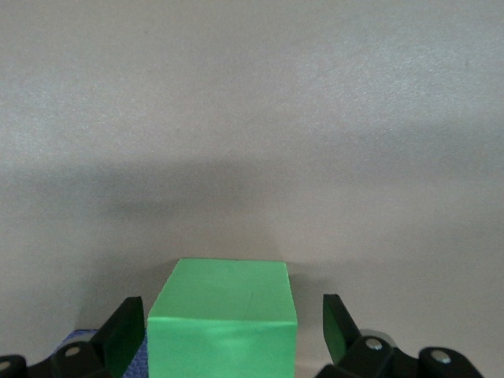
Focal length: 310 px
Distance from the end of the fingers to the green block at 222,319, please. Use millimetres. 52
